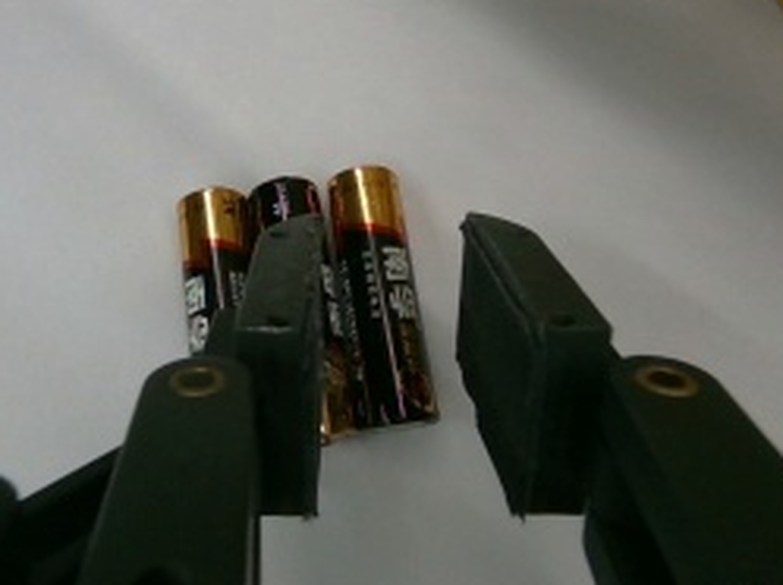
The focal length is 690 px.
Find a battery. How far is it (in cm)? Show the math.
Pixel: (375, 272)
Endpoints: (356, 167), (401, 421)
Apparent span = √((401 - 356)² + (421 - 167)²) = 258 px
True span ≈ 4.8 cm
Depth = focal length · true span / apparent span = 690 · 4.8 / 258 = 12.8 cm
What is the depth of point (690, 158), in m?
0.145
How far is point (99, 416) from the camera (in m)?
0.128
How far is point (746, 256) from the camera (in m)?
0.137
